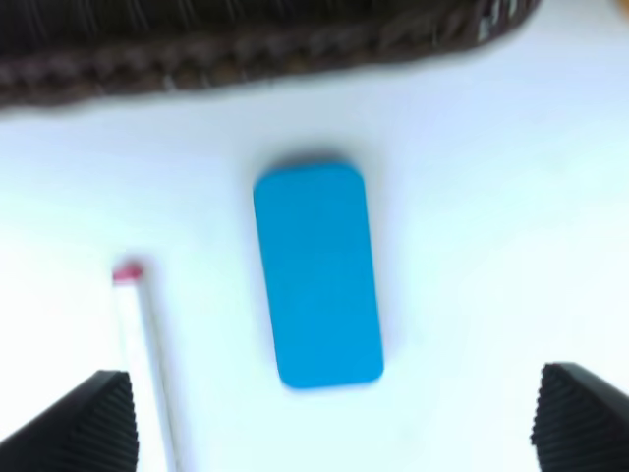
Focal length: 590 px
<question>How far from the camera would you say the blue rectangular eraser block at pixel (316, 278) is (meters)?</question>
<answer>Somewhere near 0.264 m.</answer>
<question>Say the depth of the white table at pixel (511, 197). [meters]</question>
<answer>0.272 m.</answer>
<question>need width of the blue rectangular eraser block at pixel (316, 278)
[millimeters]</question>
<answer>Probably around 48 mm.</answer>
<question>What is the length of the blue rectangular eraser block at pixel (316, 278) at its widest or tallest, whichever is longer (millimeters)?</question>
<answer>I'd put the blue rectangular eraser block at pixel (316, 278) at 104 mm.</answer>
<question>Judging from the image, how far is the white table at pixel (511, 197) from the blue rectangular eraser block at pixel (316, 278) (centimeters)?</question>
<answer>Somewhere around 9.6 cm.</answer>
